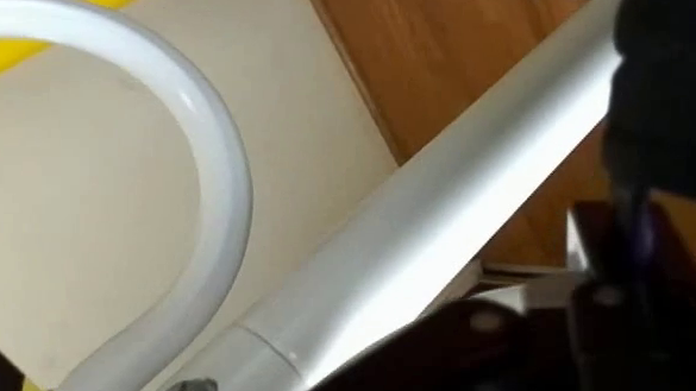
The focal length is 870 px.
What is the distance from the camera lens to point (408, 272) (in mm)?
269

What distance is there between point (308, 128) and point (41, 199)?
1.902 feet

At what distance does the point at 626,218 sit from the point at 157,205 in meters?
1.615

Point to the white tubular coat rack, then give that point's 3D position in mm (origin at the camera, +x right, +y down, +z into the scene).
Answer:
(450, 181), at (34, -5, 292)

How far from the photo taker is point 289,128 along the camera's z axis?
1.906 m

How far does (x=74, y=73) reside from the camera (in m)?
1.618

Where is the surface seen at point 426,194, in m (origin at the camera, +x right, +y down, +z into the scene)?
(0.026, 0.000, 0.288)

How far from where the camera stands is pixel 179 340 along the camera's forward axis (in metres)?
0.255

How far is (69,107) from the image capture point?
63.50 inches

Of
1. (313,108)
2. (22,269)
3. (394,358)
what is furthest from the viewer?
(313,108)

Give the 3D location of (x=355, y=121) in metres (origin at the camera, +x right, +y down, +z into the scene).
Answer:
(0.019, -0.171, 2.022)

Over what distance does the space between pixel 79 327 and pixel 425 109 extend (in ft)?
2.676

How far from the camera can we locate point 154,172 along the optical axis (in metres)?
1.713

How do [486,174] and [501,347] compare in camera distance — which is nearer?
[501,347]

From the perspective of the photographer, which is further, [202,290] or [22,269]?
[22,269]

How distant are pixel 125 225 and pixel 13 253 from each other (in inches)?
7.74

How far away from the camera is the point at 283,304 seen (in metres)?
0.257

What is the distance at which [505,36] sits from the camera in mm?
1615
